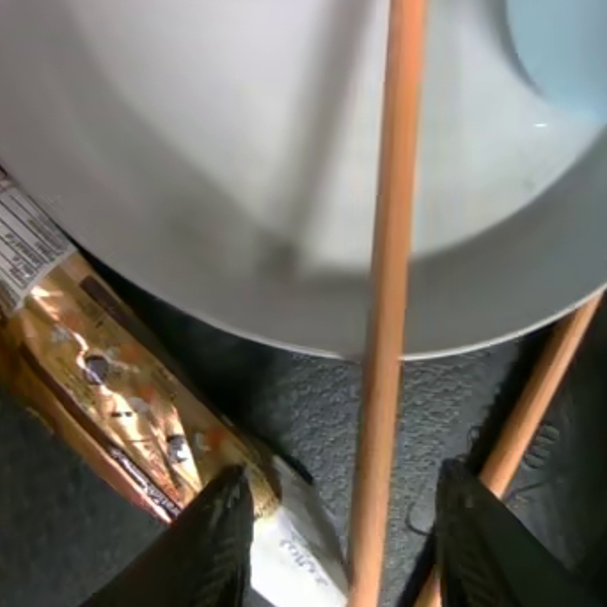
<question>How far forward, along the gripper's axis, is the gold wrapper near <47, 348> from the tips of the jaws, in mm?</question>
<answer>13 millimetres.</answer>
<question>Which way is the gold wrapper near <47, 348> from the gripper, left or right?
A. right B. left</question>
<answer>B</answer>
